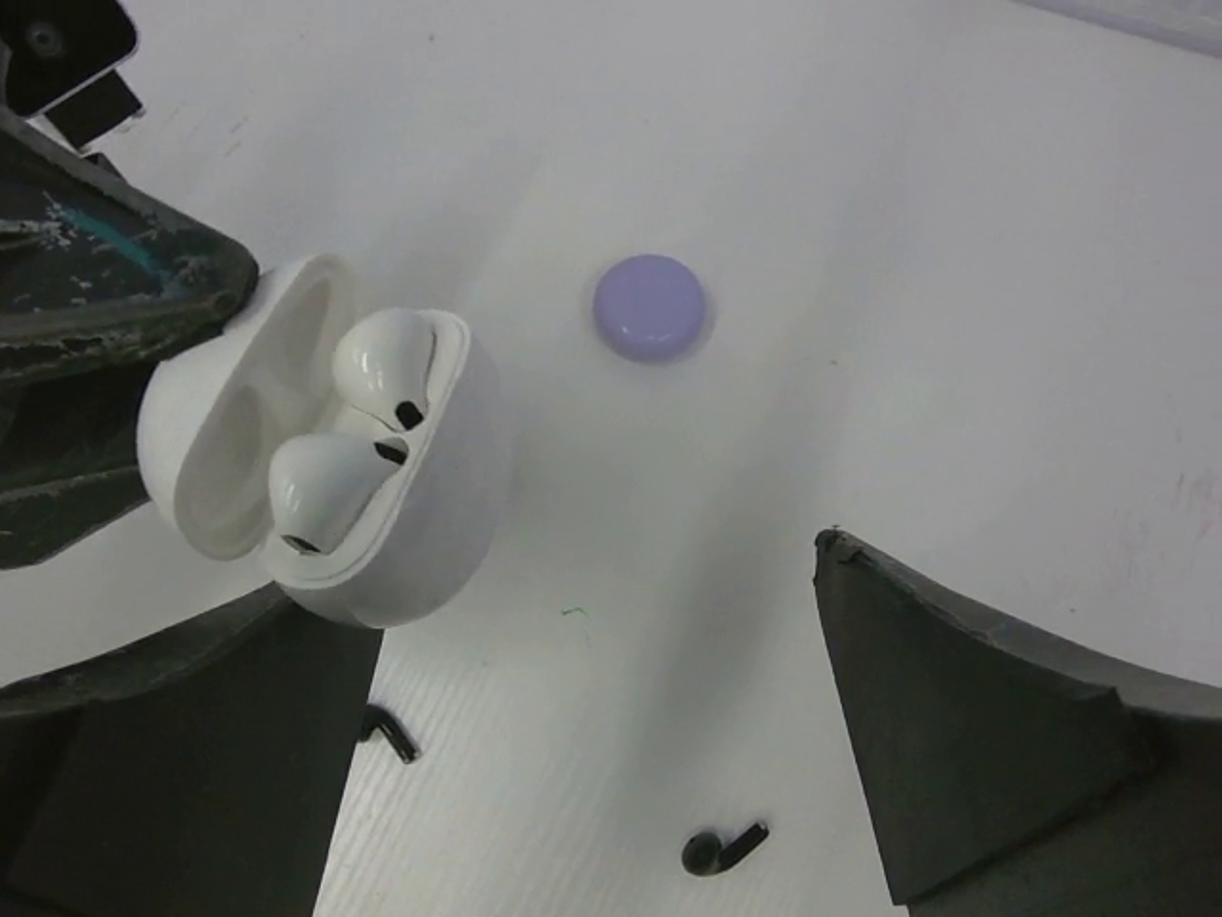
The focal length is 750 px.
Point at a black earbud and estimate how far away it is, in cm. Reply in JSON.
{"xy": [707, 858], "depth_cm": 26.1}
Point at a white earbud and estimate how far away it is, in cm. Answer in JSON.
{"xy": [325, 476], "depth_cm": 8.7}
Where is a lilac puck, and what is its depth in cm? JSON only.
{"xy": [652, 306], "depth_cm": 32.0}
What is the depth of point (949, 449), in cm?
31.4
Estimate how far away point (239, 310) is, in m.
0.097
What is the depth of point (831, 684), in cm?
28.4
